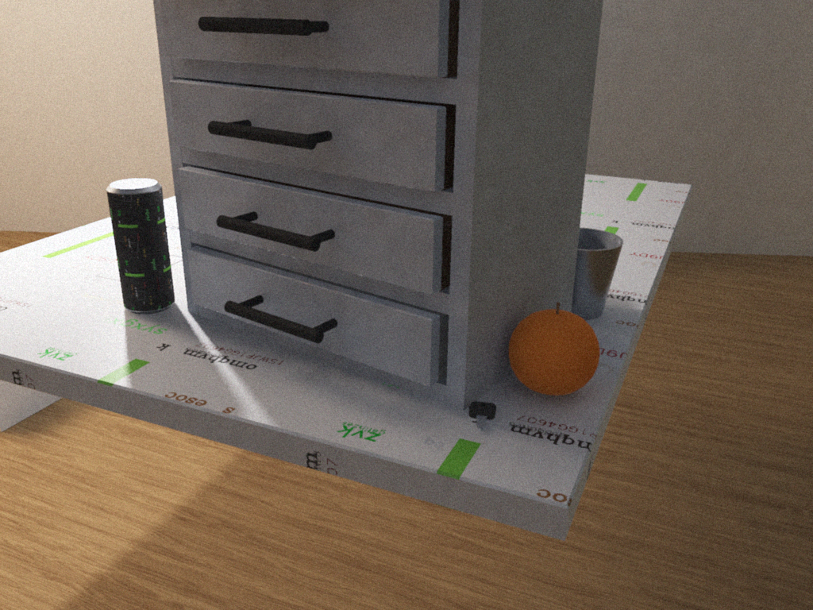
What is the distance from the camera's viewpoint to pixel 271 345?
0.708 meters

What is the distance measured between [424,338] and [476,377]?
58 millimetres

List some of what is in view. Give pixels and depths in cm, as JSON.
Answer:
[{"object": "can", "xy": [141, 245], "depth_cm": 74.2}]

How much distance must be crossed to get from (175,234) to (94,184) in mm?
2357

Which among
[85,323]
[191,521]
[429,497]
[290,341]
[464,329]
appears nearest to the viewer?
[429,497]

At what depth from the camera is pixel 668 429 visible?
5.842 ft

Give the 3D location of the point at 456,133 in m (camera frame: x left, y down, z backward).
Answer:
(-0.036, -0.122, -0.521)

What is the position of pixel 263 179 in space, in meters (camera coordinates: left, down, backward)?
(0.151, -0.132, -0.780)

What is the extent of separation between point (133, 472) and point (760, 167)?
2545 mm

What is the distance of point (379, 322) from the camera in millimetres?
606

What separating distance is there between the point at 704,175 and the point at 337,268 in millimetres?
2673

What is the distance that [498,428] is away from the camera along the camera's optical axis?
1.881 feet

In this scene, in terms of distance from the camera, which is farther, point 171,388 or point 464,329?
point 171,388

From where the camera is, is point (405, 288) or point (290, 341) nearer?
point (405, 288)

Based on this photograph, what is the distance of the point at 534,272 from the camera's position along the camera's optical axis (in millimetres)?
648

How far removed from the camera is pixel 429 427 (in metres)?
0.573

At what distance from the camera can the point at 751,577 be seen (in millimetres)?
1322

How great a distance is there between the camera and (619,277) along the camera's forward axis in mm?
892
